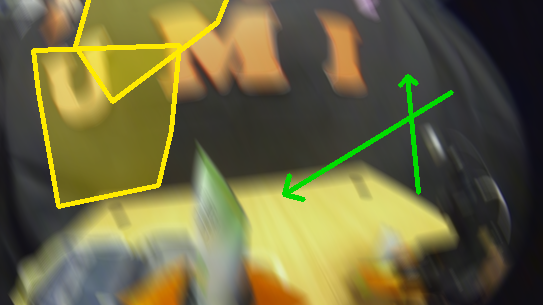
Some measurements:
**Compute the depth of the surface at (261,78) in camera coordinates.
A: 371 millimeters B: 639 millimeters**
B

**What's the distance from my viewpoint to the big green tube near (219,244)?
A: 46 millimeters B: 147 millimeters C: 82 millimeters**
C

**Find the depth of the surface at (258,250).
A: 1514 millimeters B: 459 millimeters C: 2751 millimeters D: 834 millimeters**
B

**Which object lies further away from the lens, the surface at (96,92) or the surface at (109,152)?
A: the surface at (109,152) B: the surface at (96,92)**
A

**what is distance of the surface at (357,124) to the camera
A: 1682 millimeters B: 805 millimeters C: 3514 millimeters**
B

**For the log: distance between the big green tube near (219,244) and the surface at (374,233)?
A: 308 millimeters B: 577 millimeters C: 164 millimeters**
B

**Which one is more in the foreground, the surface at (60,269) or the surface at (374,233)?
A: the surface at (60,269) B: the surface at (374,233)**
A

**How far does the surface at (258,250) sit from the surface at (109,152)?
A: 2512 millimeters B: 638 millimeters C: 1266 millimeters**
B

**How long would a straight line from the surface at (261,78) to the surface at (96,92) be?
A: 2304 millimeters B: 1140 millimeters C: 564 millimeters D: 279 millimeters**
C

